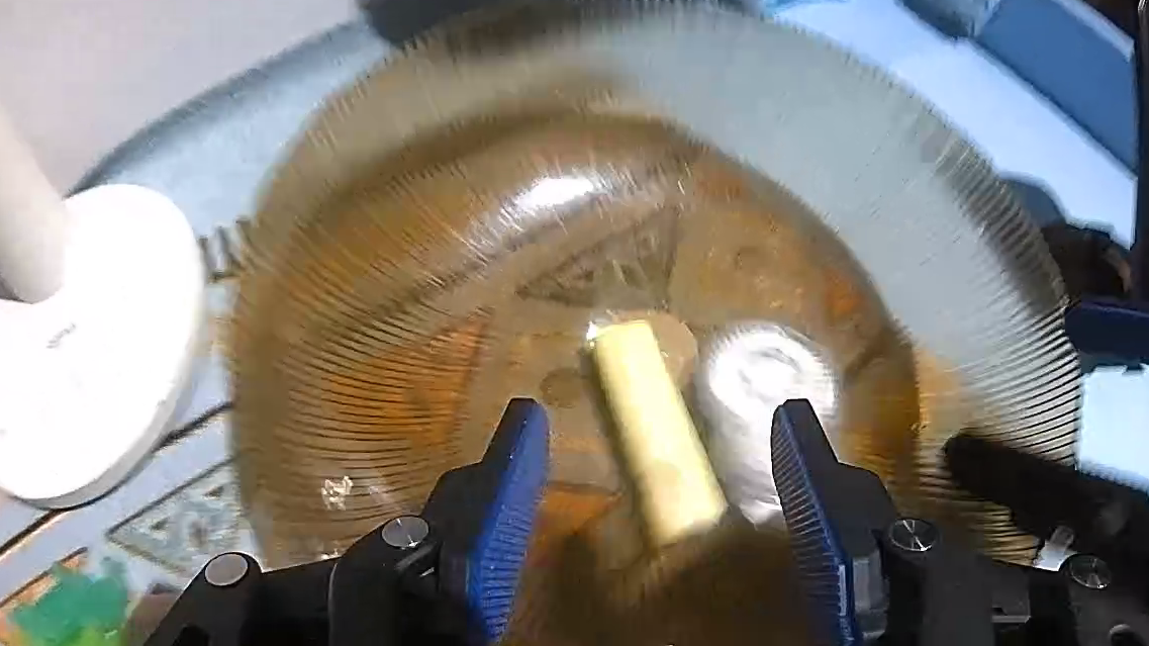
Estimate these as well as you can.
Measure the width of the bar from the image.
a. 7.5 centimeters
b. 2.7 centimeters
c. 4.5 centimeters
Answer:
b. 2.7 centimeters
Please tell me the depth of the bar as seen from the camera.
a. 19.7 centimeters
b. 11.3 centimeters
Answer:
a. 19.7 centimeters
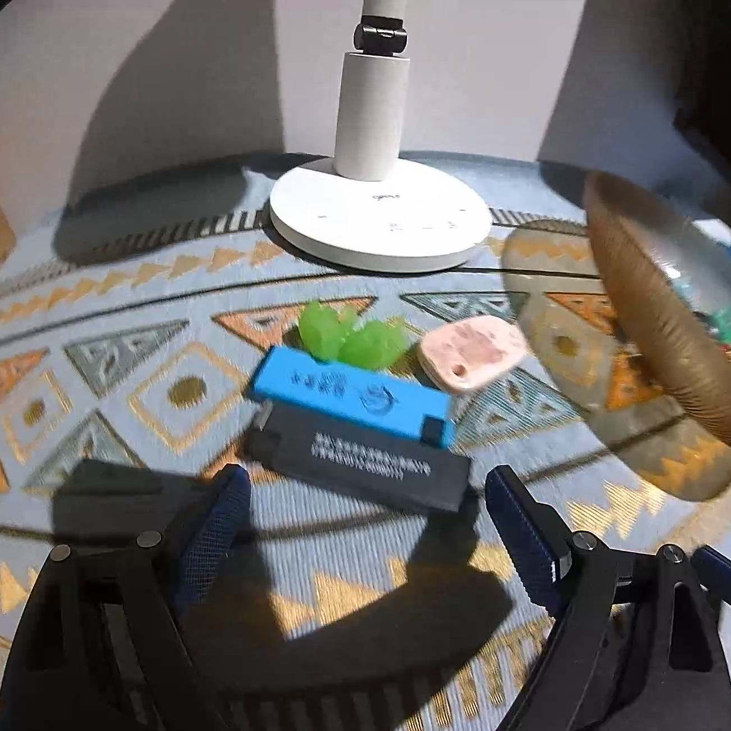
Please tell me the depth of the patterned cloth as seen from the camera.
a. 111.9 centimeters
b. 54.5 centimeters
c. 12.9 centimeters
d. 26.6 centimeters
Answer:
c. 12.9 centimeters
